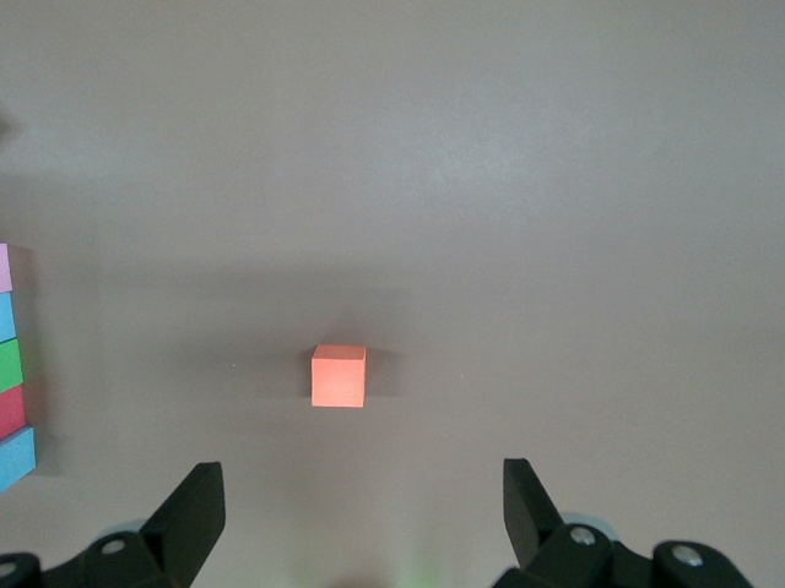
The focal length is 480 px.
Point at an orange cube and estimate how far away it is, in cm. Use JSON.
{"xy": [336, 364], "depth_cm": 56.1}
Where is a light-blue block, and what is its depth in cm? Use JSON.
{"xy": [22, 459], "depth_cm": 61.5}
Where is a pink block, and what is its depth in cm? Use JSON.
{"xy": [12, 407], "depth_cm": 60.5}
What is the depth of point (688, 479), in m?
0.661
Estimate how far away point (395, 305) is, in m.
0.608
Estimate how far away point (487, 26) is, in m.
0.546
